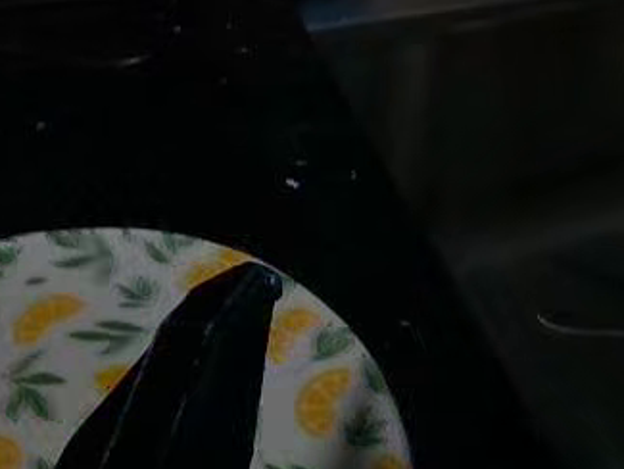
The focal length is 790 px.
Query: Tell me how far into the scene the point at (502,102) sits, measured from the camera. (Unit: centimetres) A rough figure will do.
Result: 48 cm
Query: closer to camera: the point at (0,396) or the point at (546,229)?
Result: the point at (0,396)
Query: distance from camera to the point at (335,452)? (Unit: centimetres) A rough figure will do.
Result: 22 cm
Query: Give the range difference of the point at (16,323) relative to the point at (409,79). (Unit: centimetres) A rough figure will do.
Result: -19 cm
